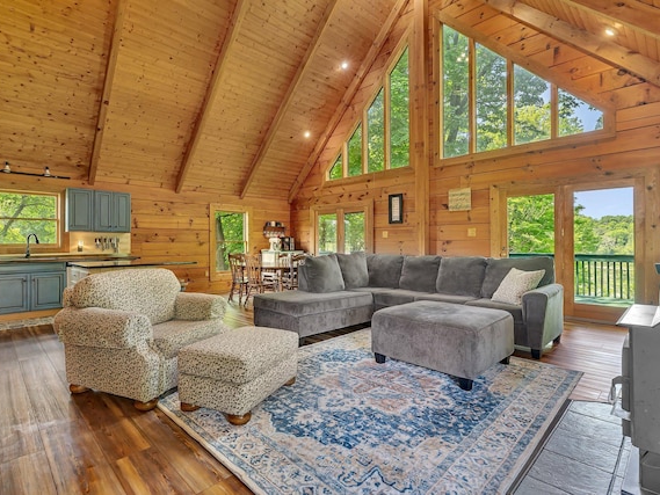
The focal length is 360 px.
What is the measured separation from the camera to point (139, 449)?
1816mm

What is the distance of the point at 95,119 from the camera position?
208 inches

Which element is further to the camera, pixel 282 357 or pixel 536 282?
pixel 536 282

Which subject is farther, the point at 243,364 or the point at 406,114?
the point at 406,114

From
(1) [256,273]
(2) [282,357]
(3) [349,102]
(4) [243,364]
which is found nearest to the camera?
(4) [243,364]

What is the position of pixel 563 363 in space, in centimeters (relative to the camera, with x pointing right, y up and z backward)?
(200, -100, -315)

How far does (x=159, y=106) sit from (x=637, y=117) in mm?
6492

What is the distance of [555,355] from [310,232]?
18.9ft

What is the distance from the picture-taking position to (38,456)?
174 cm

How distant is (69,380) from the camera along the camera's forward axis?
2.45 m

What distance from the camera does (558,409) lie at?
90.0 inches

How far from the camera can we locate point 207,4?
15.6 feet

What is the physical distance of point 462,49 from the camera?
581 cm

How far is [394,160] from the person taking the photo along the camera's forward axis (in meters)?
6.82

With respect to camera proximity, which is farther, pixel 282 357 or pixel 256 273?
pixel 256 273

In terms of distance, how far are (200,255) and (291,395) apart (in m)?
5.51

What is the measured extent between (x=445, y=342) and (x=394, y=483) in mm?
1260

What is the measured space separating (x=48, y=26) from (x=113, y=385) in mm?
4472

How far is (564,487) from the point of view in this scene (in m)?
1.50

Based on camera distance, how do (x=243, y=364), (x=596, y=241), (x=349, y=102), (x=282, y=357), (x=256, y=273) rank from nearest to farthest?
(x=243, y=364), (x=282, y=357), (x=596, y=241), (x=256, y=273), (x=349, y=102)

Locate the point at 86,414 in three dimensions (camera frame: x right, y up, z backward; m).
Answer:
(-1.53, -1.05, -2.18)

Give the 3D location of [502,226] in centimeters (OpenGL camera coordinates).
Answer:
(258, 31, -545)

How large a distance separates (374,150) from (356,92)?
1288 millimetres
